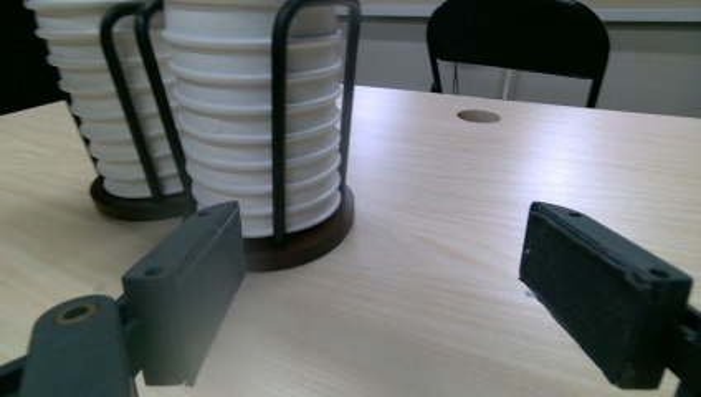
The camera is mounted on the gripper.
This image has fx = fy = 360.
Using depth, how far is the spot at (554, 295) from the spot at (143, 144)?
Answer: ~228 mm
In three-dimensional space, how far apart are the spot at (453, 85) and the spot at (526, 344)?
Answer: ~1498 mm
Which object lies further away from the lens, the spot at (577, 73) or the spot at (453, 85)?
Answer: the spot at (453, 85)
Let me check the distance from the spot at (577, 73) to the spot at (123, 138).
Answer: ~919 mm
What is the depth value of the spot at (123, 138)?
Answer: ~218 mm
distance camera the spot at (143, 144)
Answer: ~218 mm
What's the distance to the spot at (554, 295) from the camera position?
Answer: ~75 mm
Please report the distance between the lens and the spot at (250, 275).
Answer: ~194 mm
